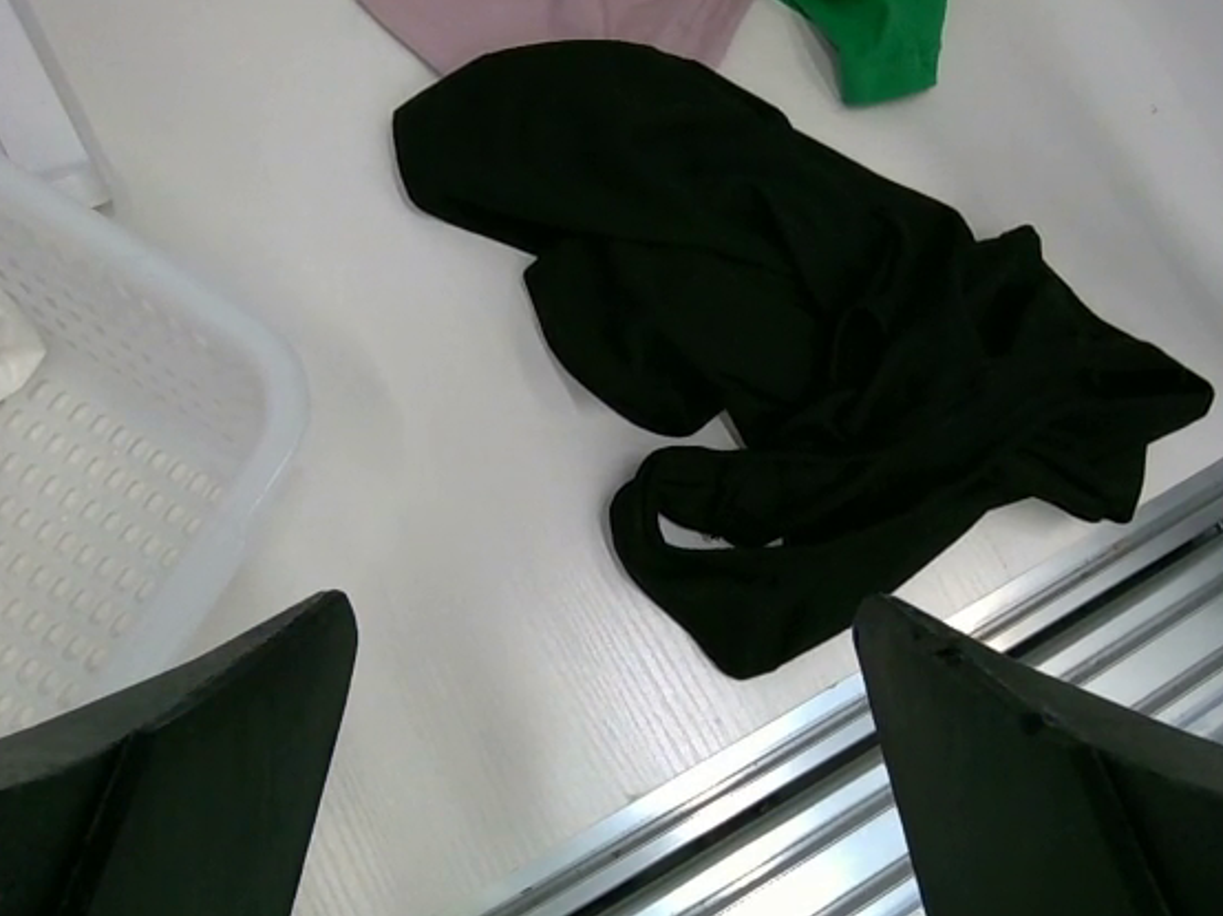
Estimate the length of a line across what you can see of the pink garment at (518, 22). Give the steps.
Real size ≈ 18.2 cm
Edge pixels: (383, 22), (738, 22)
Size in the image = 738 − 383 = 355 px
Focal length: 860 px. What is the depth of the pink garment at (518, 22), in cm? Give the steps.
Distance = focal length × real size ÷ size in the image = 860 × 18.2 ÷ 355 = 44.1 cm
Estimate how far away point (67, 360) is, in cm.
35.5
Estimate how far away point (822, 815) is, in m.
0.375
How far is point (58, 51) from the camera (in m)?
0.394
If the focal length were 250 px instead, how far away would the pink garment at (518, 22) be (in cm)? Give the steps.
Distance = focal length × real size ÷ size in the image = 250 × 18.2 ÷ 355 = 12.8 cm
